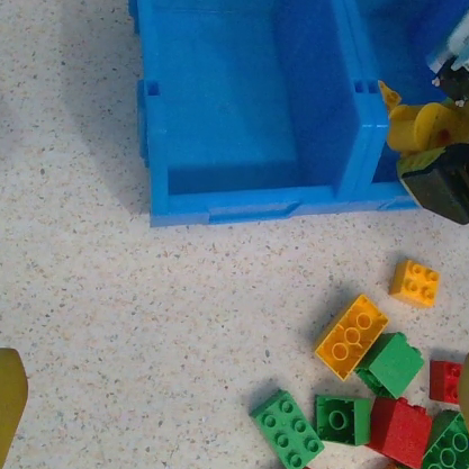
> Measured only along the gripper's pointing direction, how far away from the fingertips is the red brick located at (399, 424)?
Estimated 149 millimetres.
> how far till the fingertips are even with the smooth blue three-bin tray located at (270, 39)
402 millimetres forward.
> The smooth blue three-bin tray: does the gripper go up or down in its camera picture to point straight at it?
Nudge it up.
> What would it take, sideways and vertically, for the arm to point at the red brick located at (399, 424)?
Move 118 millimetres to the right and 212 millimetres down to align with the red brick located at (399, 424).
